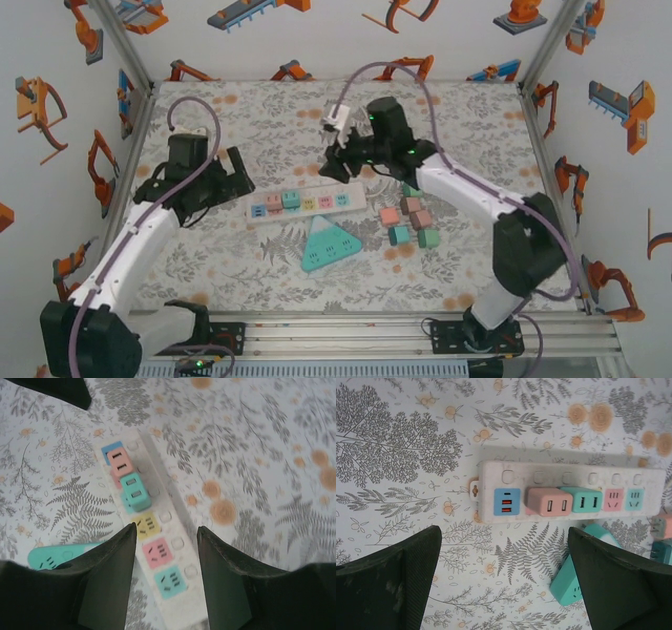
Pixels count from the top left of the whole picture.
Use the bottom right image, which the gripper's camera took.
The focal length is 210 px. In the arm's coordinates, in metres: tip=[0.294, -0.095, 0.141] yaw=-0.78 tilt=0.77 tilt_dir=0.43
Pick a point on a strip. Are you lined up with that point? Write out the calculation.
Strip: pixel (572, 478)
Going straight down, the gripper lands at: (472, 504)
Error right in the image ~ 0.130 m
Error up in the image ~ 0.033 m
Image right, in the arm's axes = (cos(yaw), sin(yaw)) = (cos(-0.78), sin(-0.78)) = (0.711, -0.703)
Image up, in the arm's axes = (-sin(yaw), cos(yaw)) = (0.703, 0.711)
Move = error right * image right + error up * image up = 0.130 * (0.711, -0.703) + 0.033 * (0.703, 0.711) = (0.116, -0.068) m
Goal = tip + move = (0.294, -0.095) + (0.116, -0.068) = (0.410, -0.163) m
Distance to move = sqrt(0.116**2 + (-0.068)**2) = 0.134 m
Lined up (within 0.02 m)? 0.134 >= 0.02, so no
